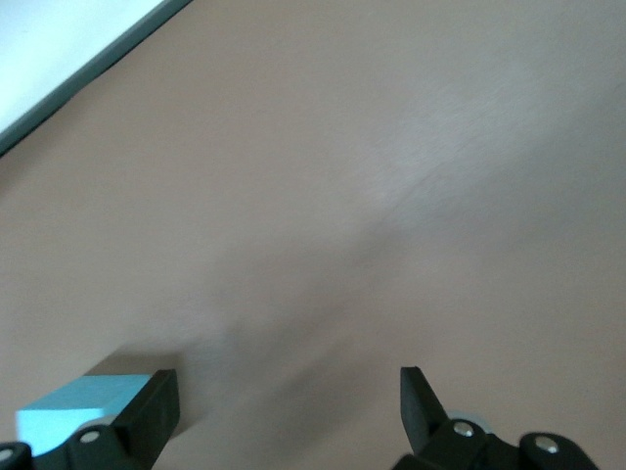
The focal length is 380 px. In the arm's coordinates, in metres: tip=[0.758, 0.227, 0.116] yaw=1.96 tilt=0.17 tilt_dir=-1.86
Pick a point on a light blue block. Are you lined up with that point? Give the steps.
Light blue block: at (94, 397)
Going straight down, the gripper lands at: (320, 315)
Error right in the picture ≈ -0.155 m
Error up in the picture ≈ -0.052 m
Picture right, in the arm's axes = (cos(yaw), sin(yaw)) = (cos(1.96), sin(1.96)) = (-0.379, 0.925)
Picture up, in the arm's axes = (-sin(yaw), cos(yaw)) = (-0.925, -0.379)
Move = error right · picture right + error up · picture up = -0.155 · (-0.379, 0.925) + (-0.052) · (-0.925, -0.379) = (0.107, -0.124) m
Goal = tip + move = (0.758, 0.227) + (0.107, -0.124) = (0.865, 0.103) m
Distance to move = √(0.107² + (-0.124)²) = 0.164 m
Lined up (within 0.02 m)? 0.164 ≥ 0.02, so no
